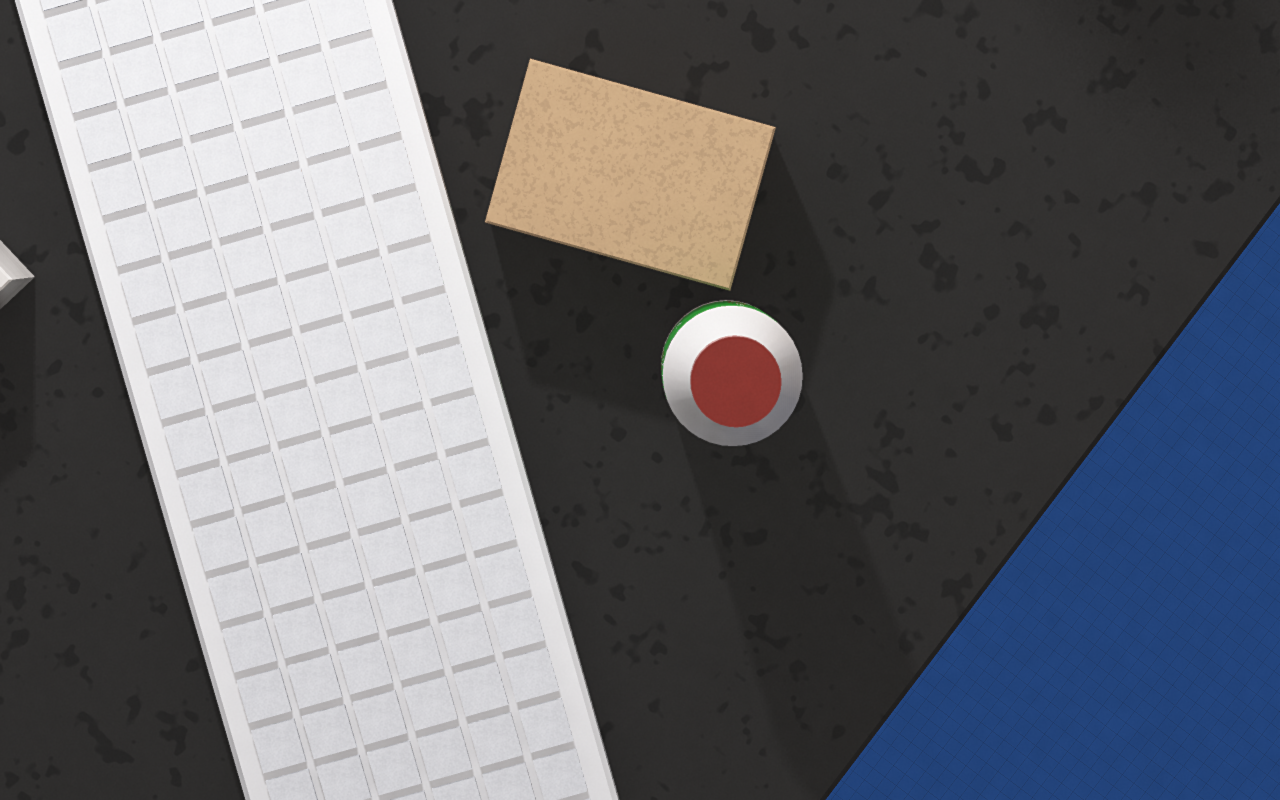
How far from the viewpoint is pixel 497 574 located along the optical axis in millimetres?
1361

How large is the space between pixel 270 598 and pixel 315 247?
12.7cm

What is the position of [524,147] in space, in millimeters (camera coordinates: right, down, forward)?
(-40, -88, 1321)

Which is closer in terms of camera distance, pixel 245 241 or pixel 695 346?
pixel 695 346

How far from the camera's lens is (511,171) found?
52.04 inches

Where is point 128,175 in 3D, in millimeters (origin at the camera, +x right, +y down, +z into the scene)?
(-183, -80, 1353)

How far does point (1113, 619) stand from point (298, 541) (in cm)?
102.3

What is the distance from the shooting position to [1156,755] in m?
2.30

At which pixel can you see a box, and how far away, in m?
(630, 174), 1.322 m

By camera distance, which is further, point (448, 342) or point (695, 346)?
point (448, 342)

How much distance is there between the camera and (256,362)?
135.7 centimetres

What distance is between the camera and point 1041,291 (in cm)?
137.3

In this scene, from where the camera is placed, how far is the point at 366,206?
1354mm

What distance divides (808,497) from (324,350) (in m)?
0.18

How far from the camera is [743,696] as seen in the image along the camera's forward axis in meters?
1.38

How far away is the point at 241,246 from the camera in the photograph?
135.4 centimetres

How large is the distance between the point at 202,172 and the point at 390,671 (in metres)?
0.19
